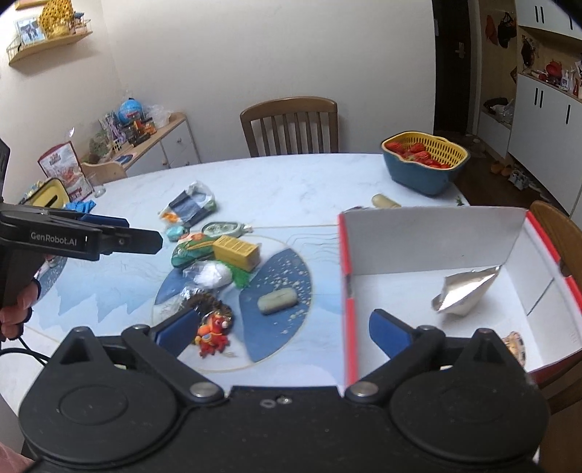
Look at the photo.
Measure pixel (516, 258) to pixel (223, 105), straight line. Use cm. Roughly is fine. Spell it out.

One hundred thirty-five centimetres

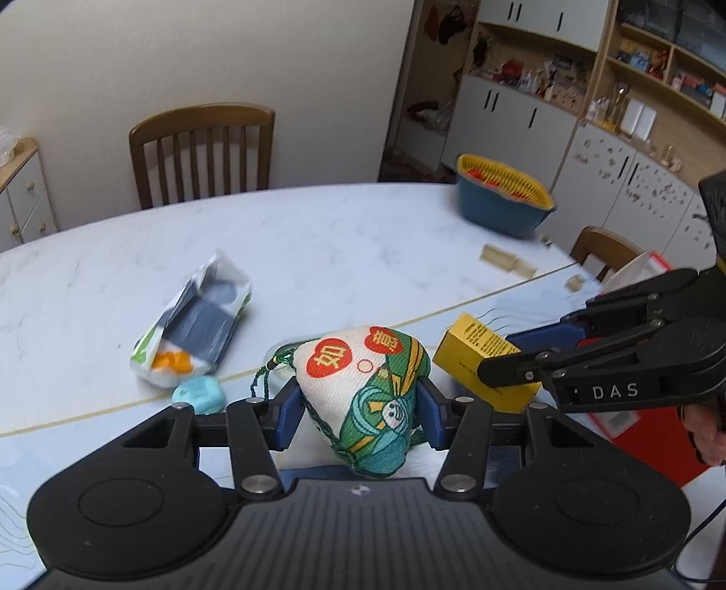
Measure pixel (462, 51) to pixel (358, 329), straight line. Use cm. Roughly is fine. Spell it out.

Three hundred fourteen centimetres

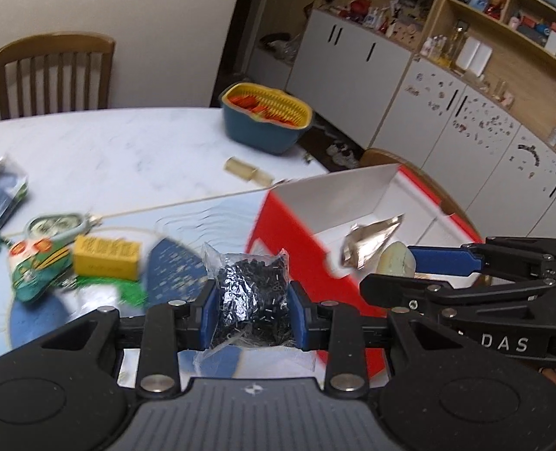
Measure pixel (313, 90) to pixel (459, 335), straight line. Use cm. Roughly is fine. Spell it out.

Two hundred sixty-seven centimetres

